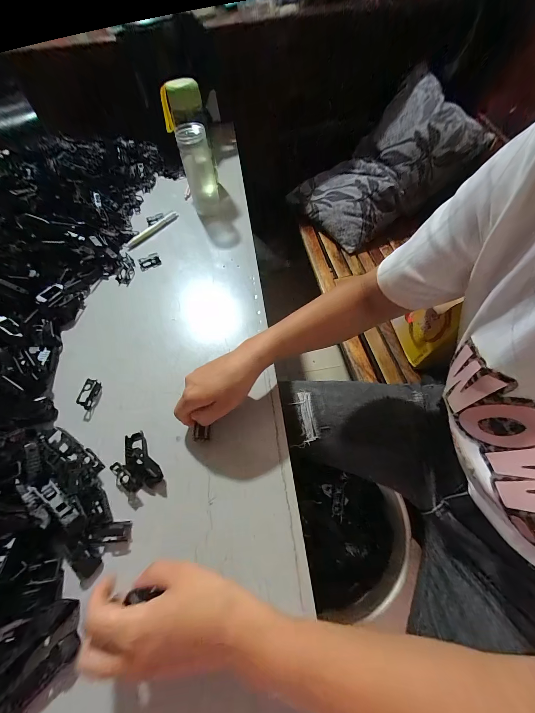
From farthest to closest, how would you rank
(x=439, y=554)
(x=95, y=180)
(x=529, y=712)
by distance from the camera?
(x=95, y=180), (x=439, y=554), (x=529, y=712)

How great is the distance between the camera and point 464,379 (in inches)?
10.08

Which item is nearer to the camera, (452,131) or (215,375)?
(215,375)

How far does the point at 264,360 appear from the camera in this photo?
1.012ft

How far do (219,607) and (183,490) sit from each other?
127 millimetres

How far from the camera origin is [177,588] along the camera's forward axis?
8.35 inches

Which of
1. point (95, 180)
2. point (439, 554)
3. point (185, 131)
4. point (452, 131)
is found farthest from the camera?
point (452, 131)

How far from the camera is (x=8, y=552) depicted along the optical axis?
254 mm

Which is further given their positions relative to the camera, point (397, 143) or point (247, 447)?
point (397, 143)

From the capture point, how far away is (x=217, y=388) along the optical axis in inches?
11.74

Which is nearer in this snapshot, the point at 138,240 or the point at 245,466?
the point at 245,466

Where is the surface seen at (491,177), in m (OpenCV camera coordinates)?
(0.174, -0.139, 0.212)

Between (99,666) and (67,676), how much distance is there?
88mm

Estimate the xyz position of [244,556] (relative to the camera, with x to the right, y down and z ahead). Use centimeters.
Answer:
(-2.4, 20.2, 27.5)

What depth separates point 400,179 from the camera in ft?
2.82

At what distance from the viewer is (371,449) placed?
44.0 cm

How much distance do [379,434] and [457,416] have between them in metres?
0.18

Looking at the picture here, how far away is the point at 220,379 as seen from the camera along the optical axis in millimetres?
299

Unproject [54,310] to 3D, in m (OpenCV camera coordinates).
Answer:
(-0.352, -0.076, 0.450)

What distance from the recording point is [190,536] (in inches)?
11.34

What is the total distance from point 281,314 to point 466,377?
2.621 feet

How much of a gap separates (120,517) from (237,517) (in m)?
0.13

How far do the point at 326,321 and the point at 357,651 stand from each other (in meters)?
0.29
